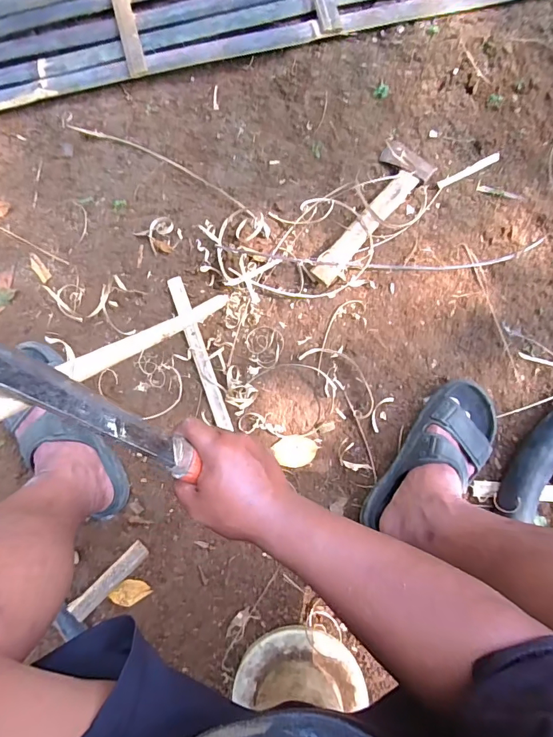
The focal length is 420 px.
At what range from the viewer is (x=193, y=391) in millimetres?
687

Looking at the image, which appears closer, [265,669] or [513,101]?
[265,669]

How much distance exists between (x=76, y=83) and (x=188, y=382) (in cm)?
54.0

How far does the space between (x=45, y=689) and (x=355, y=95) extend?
0.866 metres

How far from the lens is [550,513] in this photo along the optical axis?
0.669 meters

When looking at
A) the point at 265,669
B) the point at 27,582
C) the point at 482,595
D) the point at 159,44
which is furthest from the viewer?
the point at 159,44

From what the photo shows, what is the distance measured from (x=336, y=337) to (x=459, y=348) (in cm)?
20.2

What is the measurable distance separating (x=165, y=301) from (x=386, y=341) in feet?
1.216

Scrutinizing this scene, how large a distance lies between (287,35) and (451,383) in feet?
2.102

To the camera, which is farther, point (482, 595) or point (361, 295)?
point (361, 295)

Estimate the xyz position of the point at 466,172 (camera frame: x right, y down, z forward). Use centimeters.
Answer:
(32.2, -33.2, 71.7)

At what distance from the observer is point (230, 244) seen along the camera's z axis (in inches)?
27.52

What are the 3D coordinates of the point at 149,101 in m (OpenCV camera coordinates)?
(-0.217, -0.458, 0.726)

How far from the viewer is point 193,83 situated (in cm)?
73.3

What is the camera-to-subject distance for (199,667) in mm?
644

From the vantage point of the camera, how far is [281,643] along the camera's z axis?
63.4 cm

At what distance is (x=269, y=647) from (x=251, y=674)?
0.045 metres

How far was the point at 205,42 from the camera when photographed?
70.6 cm

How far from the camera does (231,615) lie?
0.657m

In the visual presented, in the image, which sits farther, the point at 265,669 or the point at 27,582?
the point at 265,669

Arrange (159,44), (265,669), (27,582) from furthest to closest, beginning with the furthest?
(159,44)
(265,669)
(27,582)

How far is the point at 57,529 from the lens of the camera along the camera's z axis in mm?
453

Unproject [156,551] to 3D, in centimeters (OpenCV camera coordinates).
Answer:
(-19.1, 28.9, 67.1)
